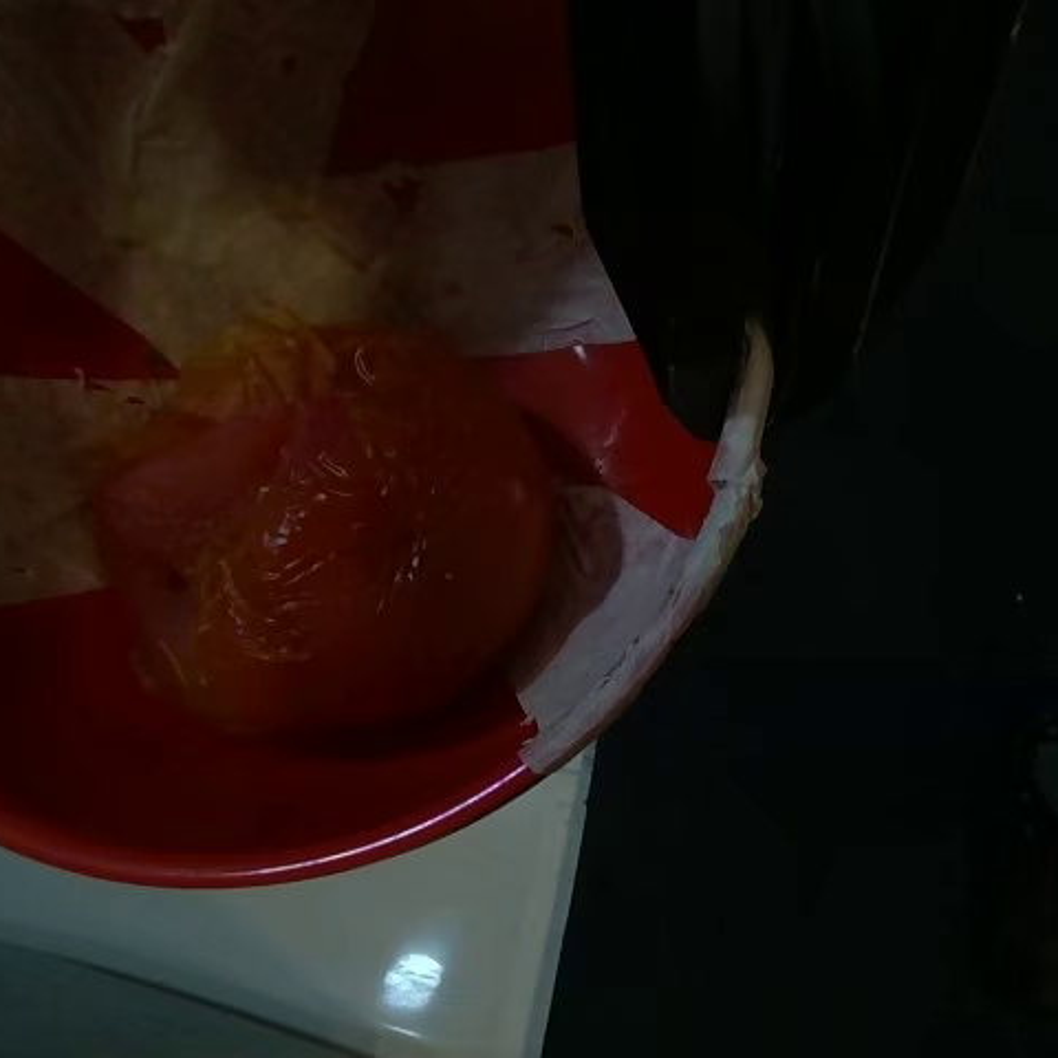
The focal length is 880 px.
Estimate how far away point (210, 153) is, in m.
0.151
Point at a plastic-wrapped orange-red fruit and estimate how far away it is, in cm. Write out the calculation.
Location: (327, 530)
Endpoints: (98, 529), (552, 529)
Size in pixels = 552 - 98 = 454 px
True size ≈ 7.4 cm
Depth = focal length * true size / size in pixels = 880 * 7.4 / 454 = 14.3 cm
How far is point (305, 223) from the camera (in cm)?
16.0
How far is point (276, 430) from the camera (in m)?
0.139
